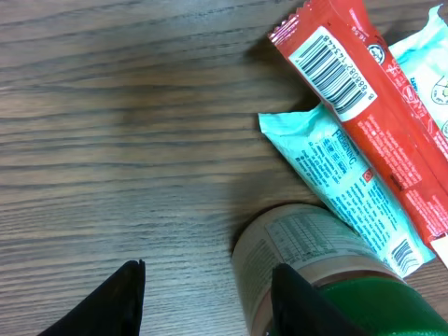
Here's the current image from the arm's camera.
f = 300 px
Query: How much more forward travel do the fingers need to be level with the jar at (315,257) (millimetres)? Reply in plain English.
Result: Along the gripper's pointing direction, the jar at (315,257) lies ahead of the fingertips by 18 mm.
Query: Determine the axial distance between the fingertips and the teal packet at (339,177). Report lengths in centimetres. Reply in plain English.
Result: Moving straight along its axis, the tool tip reaches the level of the teal packet at (339,177) after 4.8 cm.
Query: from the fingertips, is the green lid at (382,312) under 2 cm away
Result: no
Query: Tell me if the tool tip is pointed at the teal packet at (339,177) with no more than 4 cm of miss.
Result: no
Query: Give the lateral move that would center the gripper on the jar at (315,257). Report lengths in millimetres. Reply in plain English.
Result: The off-center distance of the jar at (315,257) from the gripper centerline is 40 mm right.
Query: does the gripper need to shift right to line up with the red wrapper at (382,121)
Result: yes
